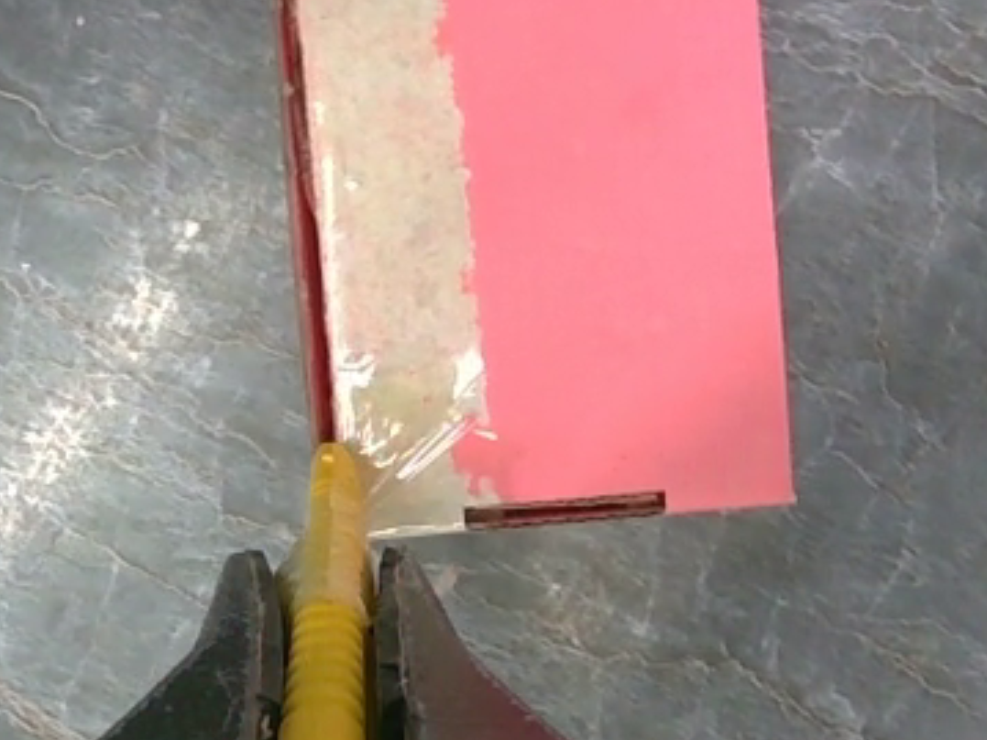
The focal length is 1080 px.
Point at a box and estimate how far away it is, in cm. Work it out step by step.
Pixel: (523, 59)
Endpoints: (293, 172), (765, 138)
Span in the image = √((765 − 293)² + (172 − 138)²) = 473 px
Actual span ≈ 8.6 cm
Distance = focal length × actual span / span in the image = 1080 × 8.6 / 473 = 19.6 cm
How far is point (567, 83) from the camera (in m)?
0.19
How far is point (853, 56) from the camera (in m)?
0.20
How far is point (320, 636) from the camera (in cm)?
11.4
